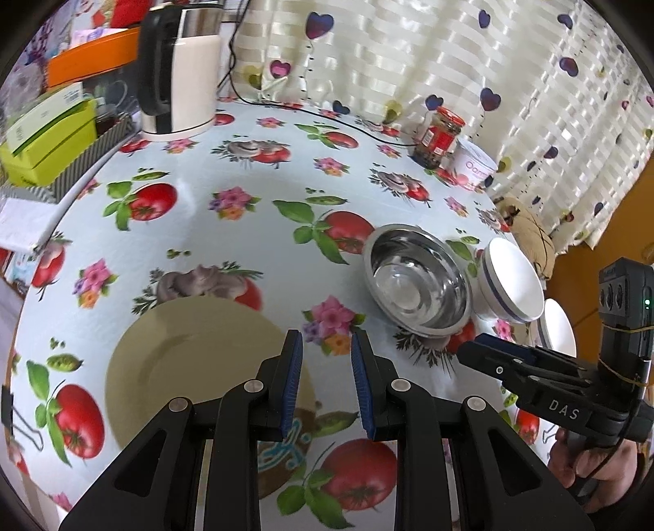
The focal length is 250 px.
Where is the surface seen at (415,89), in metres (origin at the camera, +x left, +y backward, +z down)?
(-0.202, -0.420, -0.410)

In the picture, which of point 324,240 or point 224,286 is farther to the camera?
point 324,240

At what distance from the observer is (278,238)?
256mm

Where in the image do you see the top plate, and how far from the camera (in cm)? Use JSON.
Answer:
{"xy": [192, 360], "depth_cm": 15.5}

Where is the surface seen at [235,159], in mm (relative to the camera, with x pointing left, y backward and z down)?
(127, -315, -163)

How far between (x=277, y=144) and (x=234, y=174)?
0.372 ft

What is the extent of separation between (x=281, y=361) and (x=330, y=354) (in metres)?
0.12

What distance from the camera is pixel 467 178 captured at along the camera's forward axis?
461mm

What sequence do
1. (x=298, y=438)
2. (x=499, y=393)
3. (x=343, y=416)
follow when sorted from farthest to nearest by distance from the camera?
(x=499, y=393) > (x=343, y=416) > (x=298, y=438)

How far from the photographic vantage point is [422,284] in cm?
27.4

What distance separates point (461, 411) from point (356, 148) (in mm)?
459

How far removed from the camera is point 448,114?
14.29 inches

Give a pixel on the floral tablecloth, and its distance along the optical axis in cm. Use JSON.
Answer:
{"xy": [229, 245], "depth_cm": 23.6}

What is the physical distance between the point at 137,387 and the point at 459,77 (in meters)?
0.73

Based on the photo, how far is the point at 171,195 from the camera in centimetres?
25.1

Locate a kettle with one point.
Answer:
(176,74)

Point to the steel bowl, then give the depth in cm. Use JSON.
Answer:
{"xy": [417, 282], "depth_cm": 27.4}

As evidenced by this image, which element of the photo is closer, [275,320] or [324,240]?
[275,320]

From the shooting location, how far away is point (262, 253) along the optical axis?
0.792 feet

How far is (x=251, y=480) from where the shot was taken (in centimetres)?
4.2

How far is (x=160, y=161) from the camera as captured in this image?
0.28 m
